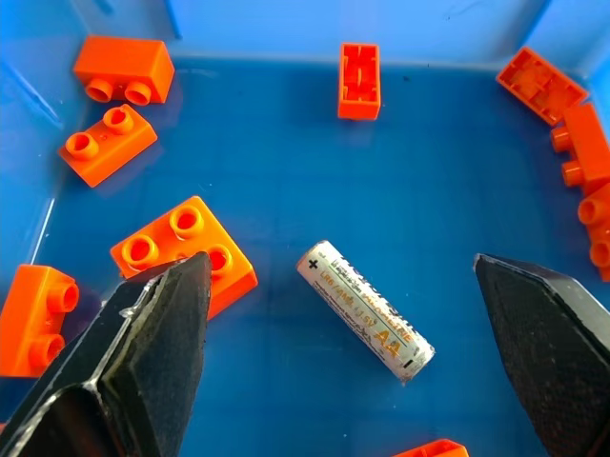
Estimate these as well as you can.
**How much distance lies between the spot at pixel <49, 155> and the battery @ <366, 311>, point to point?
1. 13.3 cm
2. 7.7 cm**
1.

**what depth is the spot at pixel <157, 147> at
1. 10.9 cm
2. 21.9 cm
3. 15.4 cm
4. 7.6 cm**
3.

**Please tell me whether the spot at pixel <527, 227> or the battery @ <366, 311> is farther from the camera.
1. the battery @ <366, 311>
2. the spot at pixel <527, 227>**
2.

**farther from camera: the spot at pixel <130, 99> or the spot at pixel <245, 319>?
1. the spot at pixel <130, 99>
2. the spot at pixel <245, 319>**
1.

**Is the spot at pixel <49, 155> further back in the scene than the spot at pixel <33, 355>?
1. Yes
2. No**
1.

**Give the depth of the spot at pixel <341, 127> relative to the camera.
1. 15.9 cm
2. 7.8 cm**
1.

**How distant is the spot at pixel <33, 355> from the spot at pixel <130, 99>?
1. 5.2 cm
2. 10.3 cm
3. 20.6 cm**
2.

